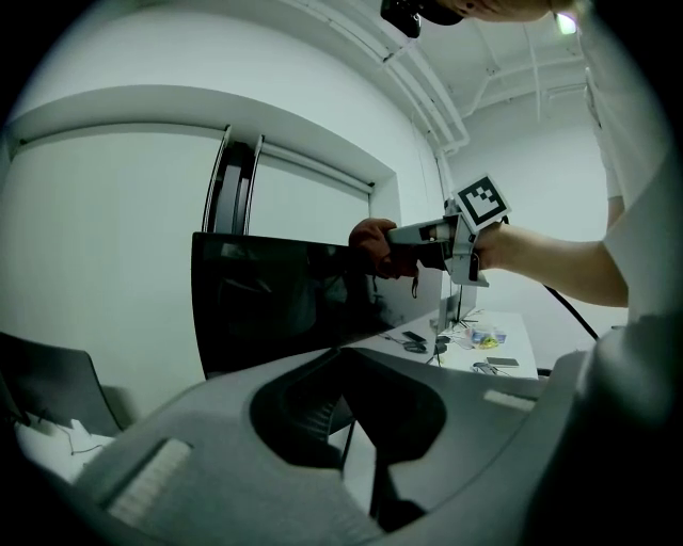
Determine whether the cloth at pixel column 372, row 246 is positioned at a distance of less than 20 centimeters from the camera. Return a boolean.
False
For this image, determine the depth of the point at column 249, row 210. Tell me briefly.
Looks like 55.2 centimeters.
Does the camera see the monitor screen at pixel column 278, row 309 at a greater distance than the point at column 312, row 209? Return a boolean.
False
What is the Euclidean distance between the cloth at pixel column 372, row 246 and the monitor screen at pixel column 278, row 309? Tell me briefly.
About 17.9 centimeters.
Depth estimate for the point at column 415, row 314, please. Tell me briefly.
I'd say 38.9 centimeters.
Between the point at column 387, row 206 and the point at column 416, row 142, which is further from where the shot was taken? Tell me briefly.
The point at column 416, row 142, I'd say.
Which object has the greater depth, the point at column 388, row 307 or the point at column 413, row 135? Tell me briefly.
My answer is the point at column 413, row 135.
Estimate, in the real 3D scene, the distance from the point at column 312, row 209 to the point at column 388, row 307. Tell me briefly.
They're about 60.1 centimeters apart.
